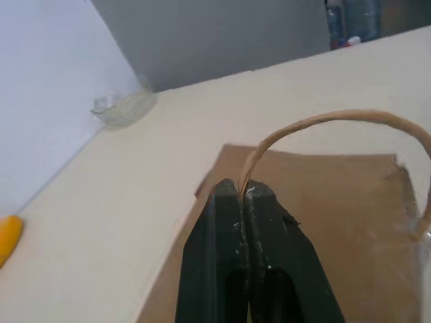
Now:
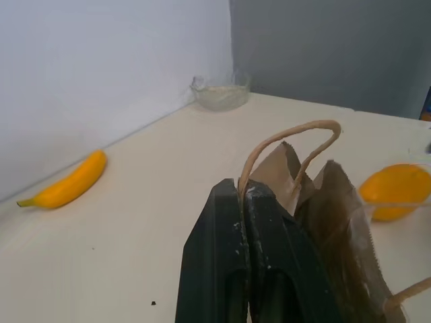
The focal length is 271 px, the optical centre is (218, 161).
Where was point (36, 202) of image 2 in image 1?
out of view
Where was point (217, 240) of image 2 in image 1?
on the gripper
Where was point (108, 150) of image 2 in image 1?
[24, 211]
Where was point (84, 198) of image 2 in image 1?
[3, 276]
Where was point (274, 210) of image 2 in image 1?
on the gripper
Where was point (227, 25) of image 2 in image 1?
[110, 36]
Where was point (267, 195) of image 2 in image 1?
on the gripper
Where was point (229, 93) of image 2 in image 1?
[132, 103]
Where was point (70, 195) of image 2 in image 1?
out of view
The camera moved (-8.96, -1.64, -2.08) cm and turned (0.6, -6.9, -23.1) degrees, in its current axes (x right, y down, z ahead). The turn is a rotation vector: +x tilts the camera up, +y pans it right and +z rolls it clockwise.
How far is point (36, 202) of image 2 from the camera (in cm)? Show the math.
In image 1: out of view, so can't triangulate
Depth by eye ≈ 44.4 cm
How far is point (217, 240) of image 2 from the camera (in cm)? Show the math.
In image 1: it moves with the camera, so can't triangulate
Depth by eye ≈ 6.3 cm
